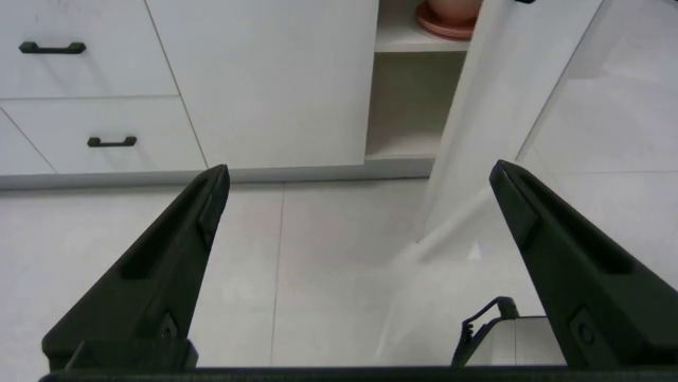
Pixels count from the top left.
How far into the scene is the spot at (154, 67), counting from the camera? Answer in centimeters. 64.5 centimeters.
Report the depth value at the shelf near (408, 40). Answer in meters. The depth is 0.665 meters.
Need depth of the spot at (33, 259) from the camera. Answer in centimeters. Roughly 80.0 centimeters from the viewpoint.
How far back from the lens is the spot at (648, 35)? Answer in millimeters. 1642 millimeters or so.
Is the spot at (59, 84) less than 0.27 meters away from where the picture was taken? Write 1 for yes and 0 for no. 0
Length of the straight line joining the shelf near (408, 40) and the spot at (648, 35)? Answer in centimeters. Best guess: 171.4 centimeters.
